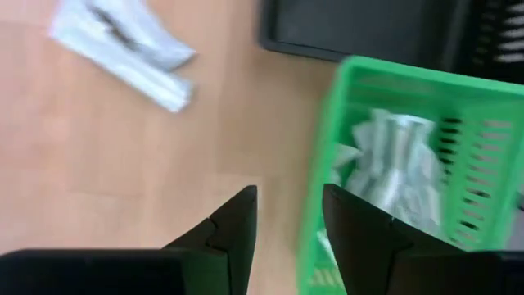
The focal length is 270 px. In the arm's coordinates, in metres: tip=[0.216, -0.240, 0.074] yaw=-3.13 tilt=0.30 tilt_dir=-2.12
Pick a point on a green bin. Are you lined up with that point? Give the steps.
Green bin: at (458, 90)
Going straight down, the gripper lands at: (262, 164)
Offset right in the picture ≈ 0.098 m
Offset up in the picture ≈ 0.047 m
Picture right, in the arm's axes = (cos(yaw), sin(yaw)) = (cos(-3.13), sin(-3.13)) = (-1.000, -0.012)
Picture up, in the arm's axes = (-sin(yaw), cos(yaw)) = (0.012, -1.000)
Move = offset right · picture right + offset up · picture up = 0.098 · (-1.000, -0.012) + 0.047 · (0.012, -1.000) = (-0.097, -0.048) m
Target = tip + move = (0.216, -0.240) + (-0.097, -0.048) = (0.119, -0.288) m
Length of the move = √((-0.097)² + (-0.048)²) = 0.108 m
Lined up (within 0.02 m)? 0.108 ≥ 0.02, so no
